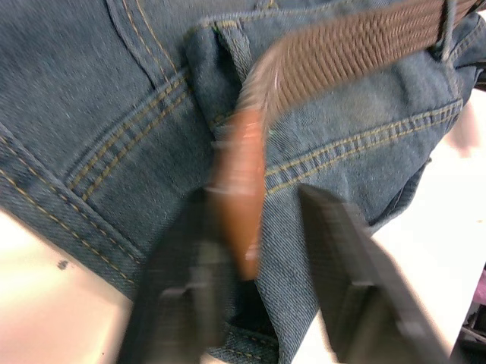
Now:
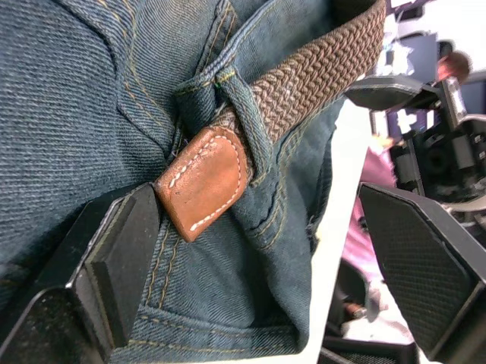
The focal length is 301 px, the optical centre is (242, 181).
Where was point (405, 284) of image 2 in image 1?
on the gripper
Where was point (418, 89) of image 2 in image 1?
out of view
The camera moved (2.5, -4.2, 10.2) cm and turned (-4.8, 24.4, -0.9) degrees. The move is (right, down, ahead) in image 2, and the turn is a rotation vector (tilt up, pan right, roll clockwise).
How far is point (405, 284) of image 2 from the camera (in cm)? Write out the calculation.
Match in image 1: it moves with the camera, so can't triangulate
Estimated depth ≈ 7.7 cm
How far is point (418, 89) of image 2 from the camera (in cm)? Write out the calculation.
Match in image 1: out of view, so can't triangulate
Estimated depth ≈ 17.7 cm
